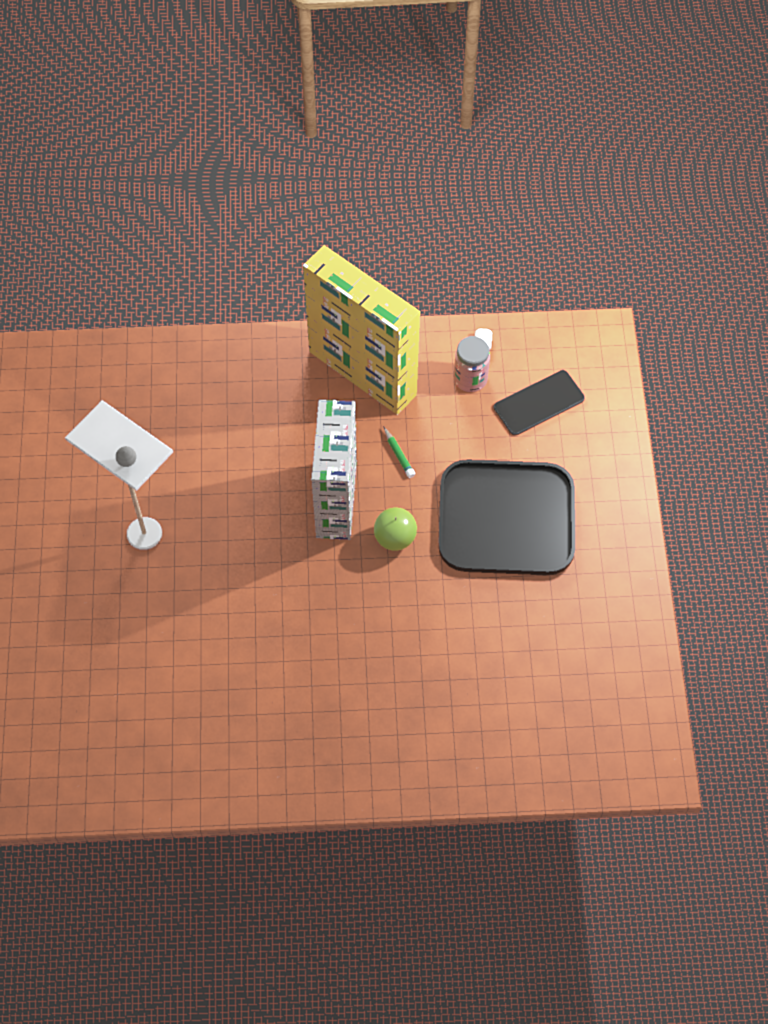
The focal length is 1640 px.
extra camera distance the phone at <539, 402> compared to the ball at <125, 456> ... 0.44 m.
the tray at <507, 517> distance to camera ... 2.84 m.
the marker at <399, 454> depth estimate ... 2.88 m.
line length the phone at <539, 402> to the spot at pixel <645, 373> ... 0.84 m.
estimated depth of the spot at pixel <565, 405> ... 2.93 m.
the spot at pixel <233, 1000>/the spot at pixel <606, 305> farther from lens ... The spot at pixel <606, 305>.
camera range to the spot at pixel <645, 373> ... 3.70 m.
